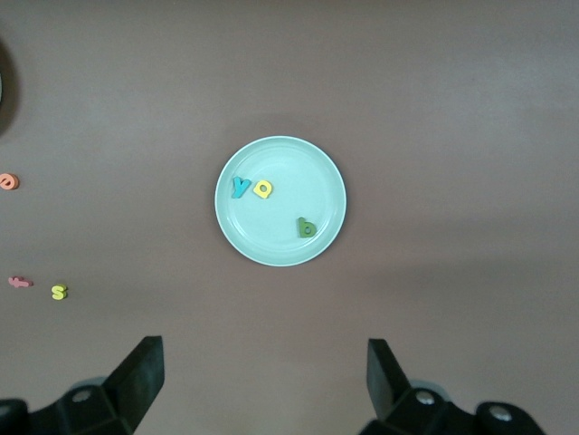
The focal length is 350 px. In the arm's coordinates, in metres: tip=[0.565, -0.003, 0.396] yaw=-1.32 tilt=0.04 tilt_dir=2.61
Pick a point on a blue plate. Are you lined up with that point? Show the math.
Blue plate: pixel (282, 219)
Spot straight below the gripper: (289, 220)
Error right in the image ≈ -0.011 m
Error up in the image ≈ 0.001 m
Image right, in the arm's axes = (cos(yaw), sin(yaw)) = (cos(-1.32), sin(-1.32)) = (0.248, -0.969)
Image up, in the arm's axes = (-sin(yaw), cos(yaw)) = (0.969, 0.248)
Move = error right × image right + error up × image up = -0.011 × (0.248, -0.969) + 0.001 × (0.969, 0.248) = (-0.002, 0.011) m
New position = tip + move = (0.565, -0.003) + (-0.002, 0.011) = (0.563, 0.008) m
Distance to move = √((-0.002)² + 0.011²) = 0.011 m
Lined up (within 0.02 m)? 0.011 < 0.02, so yes
